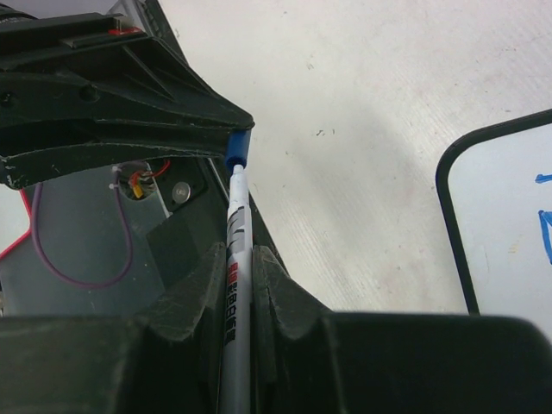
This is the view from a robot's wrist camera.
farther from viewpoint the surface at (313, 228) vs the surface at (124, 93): The surface at (313, 228)
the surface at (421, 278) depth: 36.5cm
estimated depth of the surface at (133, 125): 19.2cm
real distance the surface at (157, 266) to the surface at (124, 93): 36.9cm
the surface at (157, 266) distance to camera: 50.4cm
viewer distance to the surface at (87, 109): 16.9cm
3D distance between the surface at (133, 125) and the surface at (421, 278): 29.5cm
